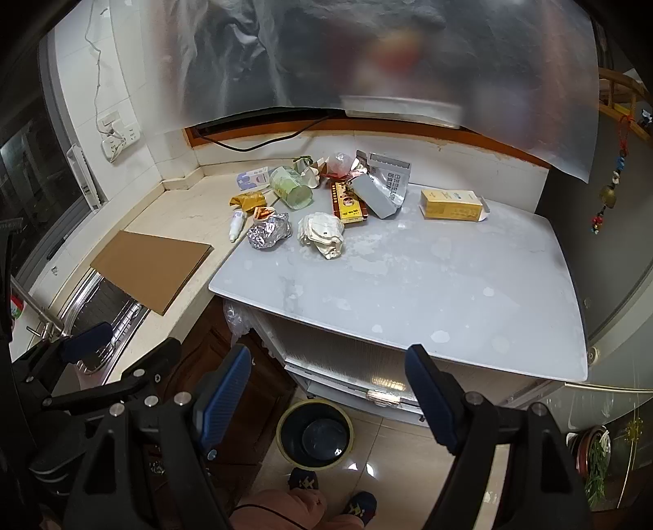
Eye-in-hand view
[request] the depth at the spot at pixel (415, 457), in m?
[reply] 0.738
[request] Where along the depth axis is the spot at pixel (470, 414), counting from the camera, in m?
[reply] 0.068
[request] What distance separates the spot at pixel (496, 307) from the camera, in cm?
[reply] 29.4
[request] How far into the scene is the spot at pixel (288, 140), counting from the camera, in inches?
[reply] 21.8
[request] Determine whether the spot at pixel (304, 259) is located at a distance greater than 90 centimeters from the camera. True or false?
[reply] false
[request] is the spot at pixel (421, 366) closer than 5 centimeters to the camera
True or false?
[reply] false
